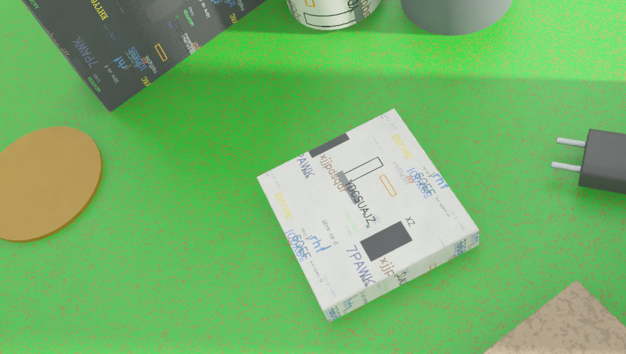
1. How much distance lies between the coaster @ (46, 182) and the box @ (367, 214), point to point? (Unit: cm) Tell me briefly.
Measured in 3D, the distance from the coaster @ (46, 182) to the box @ (367, 214) is 25.4 cm.
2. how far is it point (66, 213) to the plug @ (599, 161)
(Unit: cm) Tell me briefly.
Going straight from point (66, 213) to the plug @ (599, 161) covers 36.7 cm.
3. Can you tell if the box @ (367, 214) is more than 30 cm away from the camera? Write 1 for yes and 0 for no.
1
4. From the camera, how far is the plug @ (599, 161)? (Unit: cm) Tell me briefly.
The plug @ (599, 161) has a depth from the camera of 41.2 cm.
